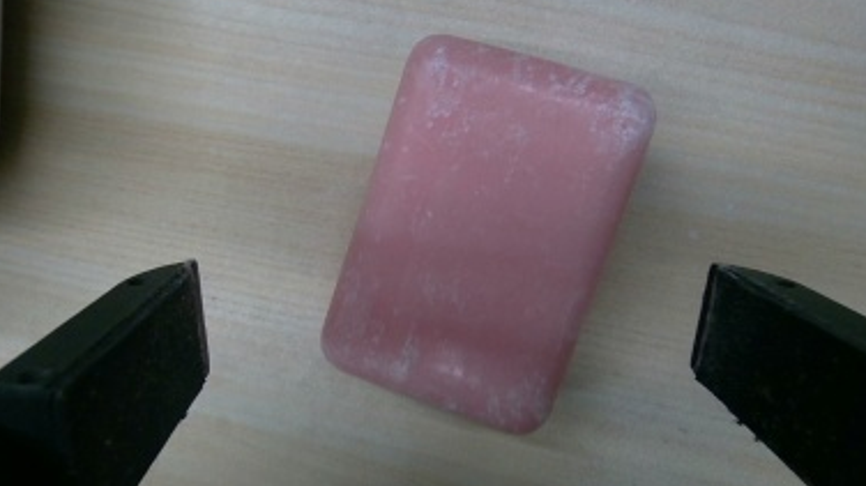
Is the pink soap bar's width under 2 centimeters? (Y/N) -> N.
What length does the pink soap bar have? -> About 7.4 centimeters.
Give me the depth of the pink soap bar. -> About 10.1 centimeters.
